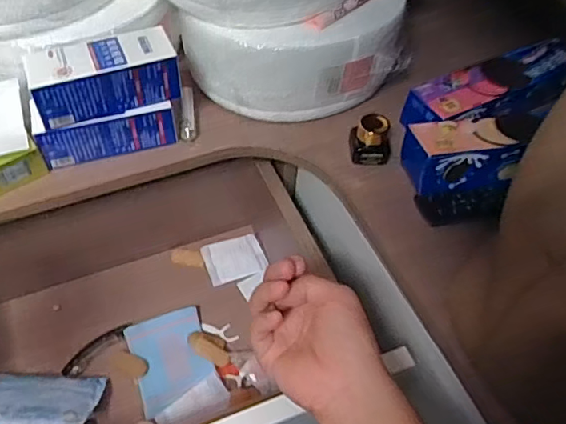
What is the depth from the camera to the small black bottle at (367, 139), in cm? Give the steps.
Opposite edges: (369, 113), (369, 165)
Real span across the line of sight ≈ 5.3 cm
Span in the image = 165 - 113 = 52 px
Focal length ≈ 520 px
Depth = focal length × real span / span in the image = 520 × 5.3 / 52 = 53.0 cm
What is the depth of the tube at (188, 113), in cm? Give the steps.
Opposite edges: (189, 86), (188, 141)
Real span across the line of sight ≈ 6.1 cm
Span in the image = √((189 - 188)² + (141 - 86)²) = 55 px
Depth = focal length × real span / span in the image = 520 × 6.1 / 55 = 57.7 cm
